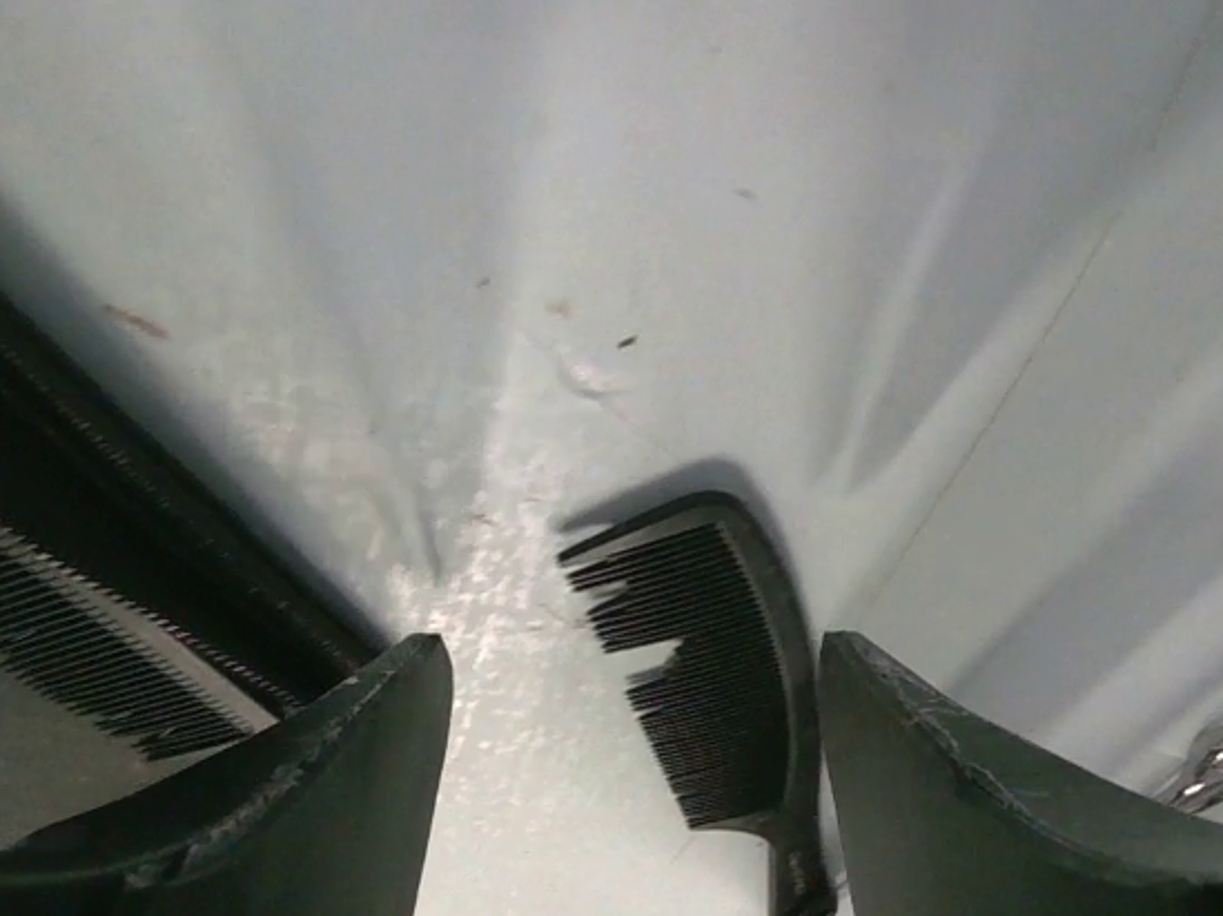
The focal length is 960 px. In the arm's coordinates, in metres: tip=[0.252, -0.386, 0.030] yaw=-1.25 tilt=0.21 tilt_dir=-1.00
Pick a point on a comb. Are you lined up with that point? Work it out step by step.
Comb: pixel (682, 573)
Going straight down, the gripper lands at: (610, 583)
Gap right in the picture ≈ 0.013 m
Gap up in the picture ≈ 0.000 m
Picture right, in the arm's axes = (cos(yaw), sin(yaw)) = (cos(-1.25), sin(-1.25)) = (0.315, -0.949)
Picture up, in the arm's axes = (-sin(yaw), cos(yaw)) = (0.949, 0.315)
Move = gap right × picture right + gap up × picture up = 0.013 × (0.315, -0.949) + 0.000 × (0.949, 0.315) = (0.004, -0.012) m
Goal = tip + move = (0.252, -0.386) + (0.004, -0.012) = (0.256, -0.398) m
Length of the move = √(0.004² + (-0.012)²) = 0.013 m
Lined up (within 0.02 m)? 0.013 < 0.02, so yes
